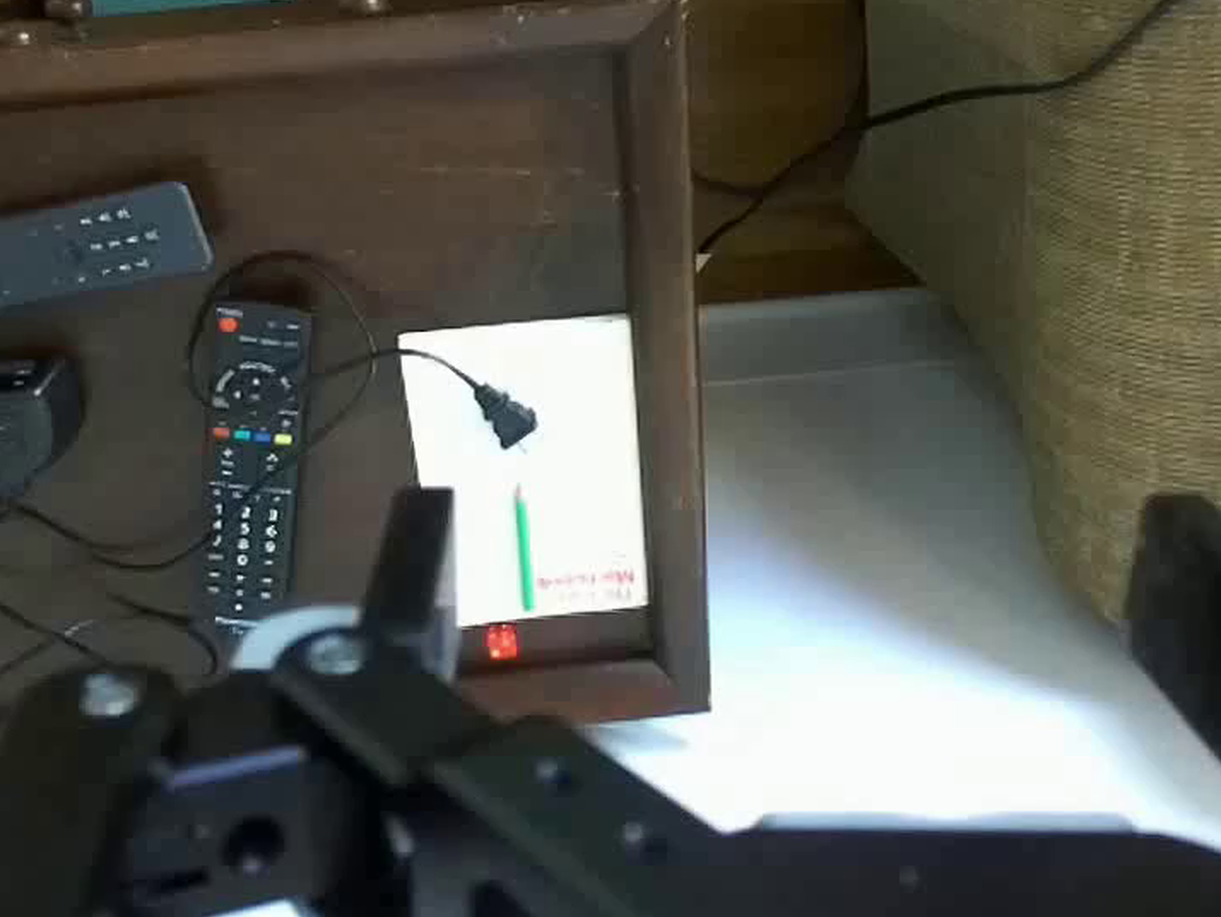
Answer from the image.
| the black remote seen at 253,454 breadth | 0.046 meters |
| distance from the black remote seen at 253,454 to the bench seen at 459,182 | 0.183 meters |
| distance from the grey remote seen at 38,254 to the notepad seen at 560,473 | 0.294 meters |
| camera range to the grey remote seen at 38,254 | 0.618 meters |
